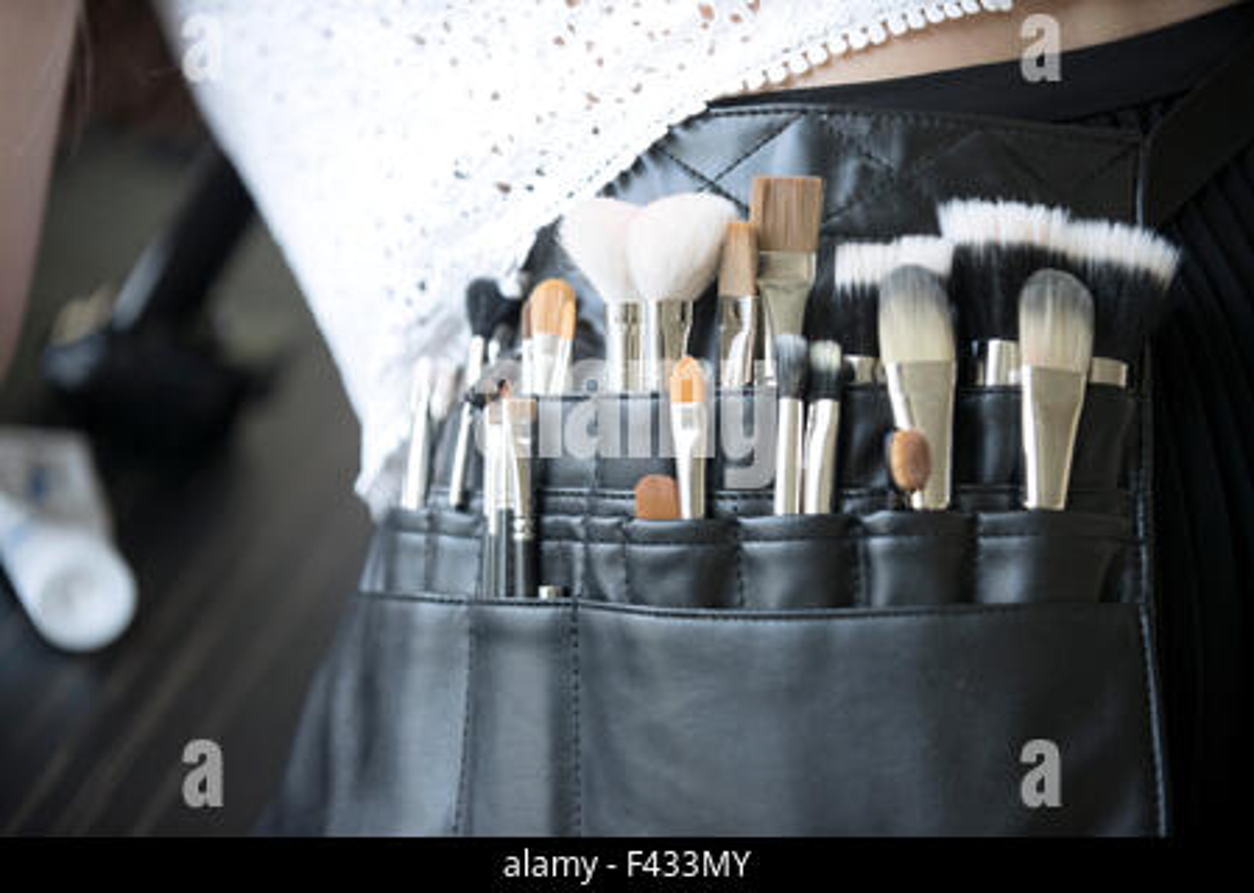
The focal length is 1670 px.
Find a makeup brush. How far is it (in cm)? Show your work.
Pixel: (920, 369)
Opposite edges: (909, 269), (939, 506)
Size in pixels = sqrt((939 - 909)**2 + (506 - 269)**2) = 239 px
Actual size ~ 7.8 cm
Distance = focal length * actual size / size in pixels = 1670 * 7.8 / 239 = 54.5 cm
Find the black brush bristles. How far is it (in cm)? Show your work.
Pixel: (1121, 283)
Opposite edges: (1115, 224), (1129, 364)
Size in pixels = sqrt((1129 - 1115)**2 + (364 - 224)**2) = 141 px
Actual size ~ 4.6 cm
Distance = focal length * actual size / size in pixels = 1670 * 4.6 / 141 = 54.5 cm
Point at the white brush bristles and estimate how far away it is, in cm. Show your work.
Pixel: (1004, 224)
Opposite edges: (937, 216), (1065, 227)
Size in pixels = sqrt((1065 - 937)**2 + (227 - 216)**2) = 128 px
Actual size ~ 4.3 cm
Distance = focal length * actual size / size in pixels = 1670 * 4.3 / 128 = 56.1 cm
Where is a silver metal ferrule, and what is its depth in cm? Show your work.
Pixel: (467, 422)
Opposite edges: (453, 506), (478, 336)
Size in pixels = sqrt((478 - 453)**2 + (506 - 336)**2) = 172 px
Actual size ~ 6.4 cm
Distance = focal length * actual size / size in pixels = 1670 * 6.4 / 172 = 62.1 cm
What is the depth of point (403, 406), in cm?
66.5
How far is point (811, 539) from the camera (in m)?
0.544
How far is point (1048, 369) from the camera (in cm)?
53.9
